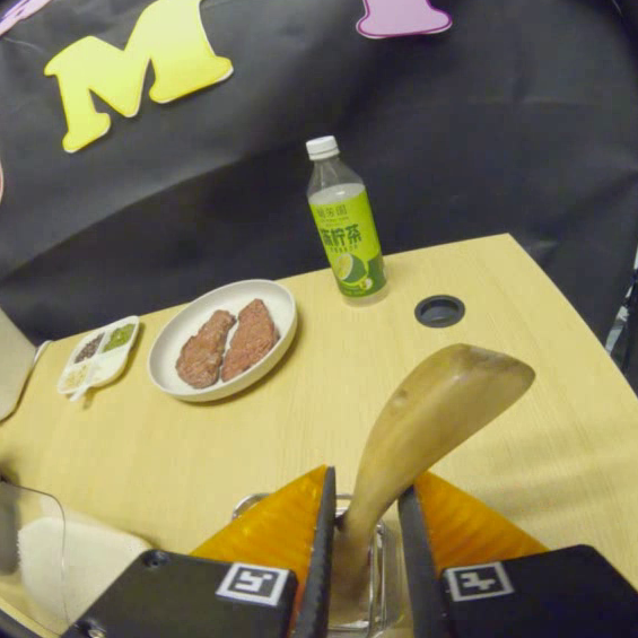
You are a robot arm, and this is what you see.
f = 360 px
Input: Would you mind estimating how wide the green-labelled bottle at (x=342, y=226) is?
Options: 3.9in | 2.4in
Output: 2.4in
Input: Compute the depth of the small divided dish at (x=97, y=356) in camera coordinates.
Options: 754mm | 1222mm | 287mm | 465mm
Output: 465mm
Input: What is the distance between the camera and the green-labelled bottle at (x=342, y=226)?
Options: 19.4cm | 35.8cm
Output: 35.8cm
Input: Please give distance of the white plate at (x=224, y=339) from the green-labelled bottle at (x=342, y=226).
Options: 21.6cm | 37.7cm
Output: 21.6cm
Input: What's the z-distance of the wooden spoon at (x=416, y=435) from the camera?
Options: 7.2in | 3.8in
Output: 3.8in
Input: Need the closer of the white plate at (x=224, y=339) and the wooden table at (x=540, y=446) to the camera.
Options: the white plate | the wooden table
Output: the wooden table
